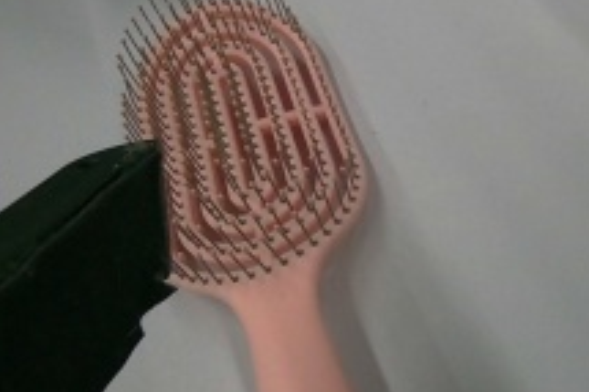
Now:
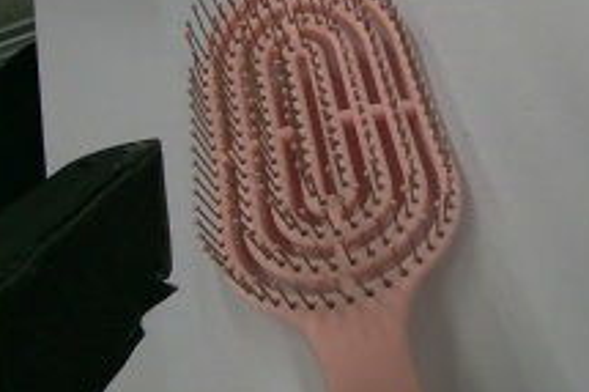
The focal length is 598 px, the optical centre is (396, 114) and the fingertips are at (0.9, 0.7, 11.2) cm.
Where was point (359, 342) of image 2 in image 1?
[276, 303]
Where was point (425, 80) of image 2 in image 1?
[334, 89]
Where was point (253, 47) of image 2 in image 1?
[180, 74]
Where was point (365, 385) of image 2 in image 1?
[282, 336]
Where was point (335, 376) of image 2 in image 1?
[257, 335]
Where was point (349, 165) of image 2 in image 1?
[266, 164]
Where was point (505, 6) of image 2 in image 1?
[403, 22]
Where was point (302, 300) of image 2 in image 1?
[227, 275]
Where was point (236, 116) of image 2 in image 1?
[168, 133]
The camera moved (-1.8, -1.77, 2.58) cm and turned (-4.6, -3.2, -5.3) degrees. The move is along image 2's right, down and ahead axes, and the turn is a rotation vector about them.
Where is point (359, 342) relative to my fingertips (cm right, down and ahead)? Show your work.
Match in image 1: (276, 303)
Lens distortion: small
With the camera's turn undone = (276, 303) rotated by (4.6, 3.2, 5.3) degrees = (298, 240)
Shift in y = 240 - 342 = -102 px
Pixels from centre = 240 - 114 = 126 px
Depth = (focal length · move down - pixels from centre · move ahead) / shift = (598 · (-1.77) - 126 · 2.58) / (-102) = (-1058.46 - 325.08) / (-102) = -1383.54 / (-102) = 13.6 cm
Right of the camera = (x - centre x) · depth / focal length = (359 - 396) · 13.6 / 598 = -0.8 cm
Down from the camera = (y - centre y) · depth / focal length = (342 - 114) · 13.6 / 598 = 5.2 cm
From the fingertips = (right, down, depth) - fingertips = (-0.8, 5.2, 13.6) - (0.9, 0.7, 11.2) = (-1.7, 4.5, 2.4) cm
Between the fingers? no
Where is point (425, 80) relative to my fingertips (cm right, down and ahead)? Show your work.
Match in image 1: (334, 89)
Lens distortion: small
With the camera's turn undone = (334, 89) rotated by (4.6, 3.2, 5.3) degrees = (372, 37)
Shift in x = 372 - 425 = -53 px
Pixels from centre = 372 - 396 = -24 px
Depth = (focal length · move right - pixels from centre · move ahead) / shift = (598 · (-1.8) - (-24) · 2.58) / (-53) = (-1076.4 - (-61.92)) / (-53) = -1014.48 / (-53) = 19.1 cm
Right of the camera = (x - centre x) · depth / focal length = (425 - 396) · 19.1 / 598 = 0.9 cm
Down from the camera = (y - centre y) · depth / focal length = (80 - 114) · 19.1 / 598 = -1.1 cm
From the fingertips = (right, down, depth) - fingertips = (0.9, -1.1, 19.1) - (0.9, 0.7, 11.2) = (0.0, -1.8, 7.9) cm
Between the fingers? no
